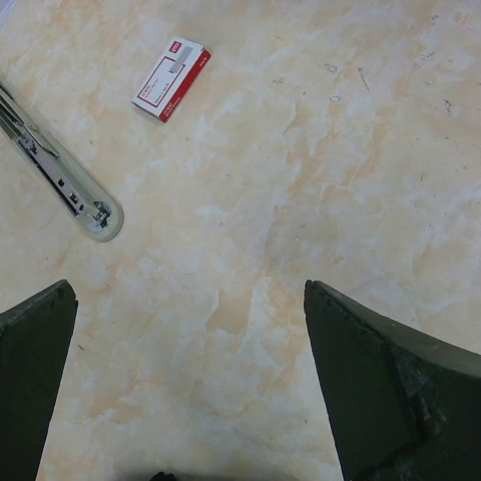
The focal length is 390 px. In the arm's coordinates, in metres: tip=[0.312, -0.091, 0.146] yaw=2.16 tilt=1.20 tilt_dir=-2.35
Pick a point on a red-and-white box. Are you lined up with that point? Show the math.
Red-and-white box: pixel (183, 59)
Spot straight below the gripper: (285, 317)
Error right in the image: about -0.063 m
Error up in the image: about 0.212 m
Image right, in the arm's axes = (cos(yaw), sin(yaw)) = (cos(2.16), sin(2.16)) = (-0.556, 0.831)
Image up, in the arm's axes = (-sin(yaw), cos(yaw)) = (-0.831, -0.556)
Move = error right * image right + error up * image up = -0.063 * (-0.556, 0.831) + 0.212 * (-0.831, -0.556) = (-0.141, -0.170) m
Target = tip + move = (0.312, -0.091) + (-0.141, -0.170) = (0.171, -0.261) m
Length of the move = sqrt((-0.141)^2 + (-0.170)^2) = 0.221 m
Lined up (within 0.02 m)? 0.221 >= 0.02, so no
